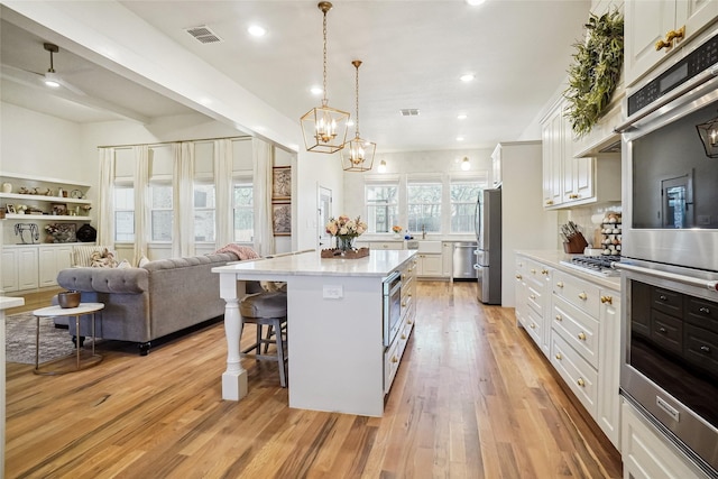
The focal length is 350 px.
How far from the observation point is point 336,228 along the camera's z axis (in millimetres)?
3158

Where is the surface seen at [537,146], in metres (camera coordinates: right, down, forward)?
(2.58, -1.34, 5.10)

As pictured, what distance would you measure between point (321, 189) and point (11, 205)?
5705mm

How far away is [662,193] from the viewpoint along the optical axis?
4.01 feet

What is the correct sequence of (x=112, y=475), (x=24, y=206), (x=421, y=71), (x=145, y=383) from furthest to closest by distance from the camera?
(x=24, y=206) → (x=421, y=71) → (x=145, y=383) → (x=112, y=475)

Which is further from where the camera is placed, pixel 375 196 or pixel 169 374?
pixel 375 196

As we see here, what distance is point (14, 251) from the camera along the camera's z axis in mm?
6273

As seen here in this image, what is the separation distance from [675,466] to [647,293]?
1.80 ft

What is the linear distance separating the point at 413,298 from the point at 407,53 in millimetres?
2664

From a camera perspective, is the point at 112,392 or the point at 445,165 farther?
the point at 445,165

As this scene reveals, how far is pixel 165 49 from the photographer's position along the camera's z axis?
344cm

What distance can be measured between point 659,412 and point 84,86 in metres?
7.22

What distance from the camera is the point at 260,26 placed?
3.23 m

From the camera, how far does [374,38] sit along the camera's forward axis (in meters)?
3.45

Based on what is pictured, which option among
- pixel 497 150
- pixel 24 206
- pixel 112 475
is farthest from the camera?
pixel 24 206

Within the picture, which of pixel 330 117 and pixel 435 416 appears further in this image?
pixel 330 117

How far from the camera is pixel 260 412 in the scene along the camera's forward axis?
2.29m

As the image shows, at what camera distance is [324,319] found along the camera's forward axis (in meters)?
2.30

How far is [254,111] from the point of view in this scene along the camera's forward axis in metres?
4.98

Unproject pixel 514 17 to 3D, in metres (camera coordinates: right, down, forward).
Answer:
(1.36, -1.94, 3.10)

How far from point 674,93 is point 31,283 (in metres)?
8.99

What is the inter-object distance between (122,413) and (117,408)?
0.10 m

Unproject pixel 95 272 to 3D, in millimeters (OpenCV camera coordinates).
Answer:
(-2501, 309, 3365)
